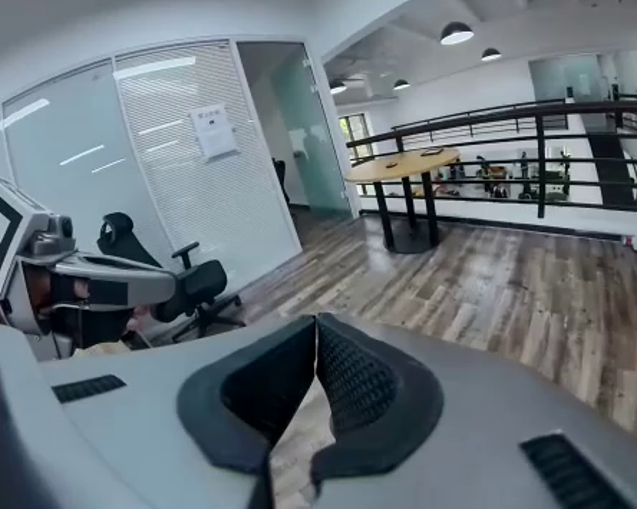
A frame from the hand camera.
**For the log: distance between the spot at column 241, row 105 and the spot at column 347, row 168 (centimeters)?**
145.7 cm

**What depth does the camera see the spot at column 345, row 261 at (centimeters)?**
201.5 cm

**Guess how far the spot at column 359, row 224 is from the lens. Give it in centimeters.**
262.0 cm

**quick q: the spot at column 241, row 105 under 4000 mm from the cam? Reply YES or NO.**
YES

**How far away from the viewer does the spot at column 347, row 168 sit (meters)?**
2.548 m

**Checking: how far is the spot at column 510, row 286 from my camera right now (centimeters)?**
112.2 cm

